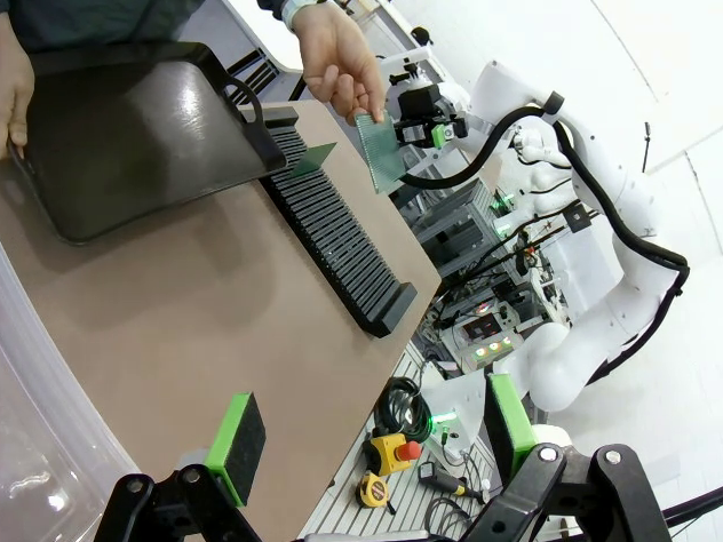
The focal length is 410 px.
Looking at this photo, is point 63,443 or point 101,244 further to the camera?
point 101,244

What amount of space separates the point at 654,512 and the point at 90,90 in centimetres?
66.4

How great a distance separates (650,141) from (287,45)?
9.762ft

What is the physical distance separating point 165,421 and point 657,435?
2958 mm

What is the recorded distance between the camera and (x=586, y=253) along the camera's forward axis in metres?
3.042

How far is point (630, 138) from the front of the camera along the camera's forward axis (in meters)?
2.670

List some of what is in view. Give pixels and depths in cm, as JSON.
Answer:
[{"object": "red button", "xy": [413, 451], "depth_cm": 75.8}]

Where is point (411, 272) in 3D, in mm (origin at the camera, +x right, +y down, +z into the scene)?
(119, 4, 985)

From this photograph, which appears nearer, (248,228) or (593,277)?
(248,228)

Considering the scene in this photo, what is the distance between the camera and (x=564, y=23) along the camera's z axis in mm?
2564

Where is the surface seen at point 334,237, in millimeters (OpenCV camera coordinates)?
(-51, -64, 780)

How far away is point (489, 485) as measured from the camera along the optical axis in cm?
104.7

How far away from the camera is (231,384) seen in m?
0.487

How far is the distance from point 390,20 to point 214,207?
273.8cm

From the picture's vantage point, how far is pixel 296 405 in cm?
55.1

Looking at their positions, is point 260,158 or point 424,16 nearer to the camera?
point 260,158

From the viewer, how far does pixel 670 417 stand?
2127 millimetres

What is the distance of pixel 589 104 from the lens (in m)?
2.721
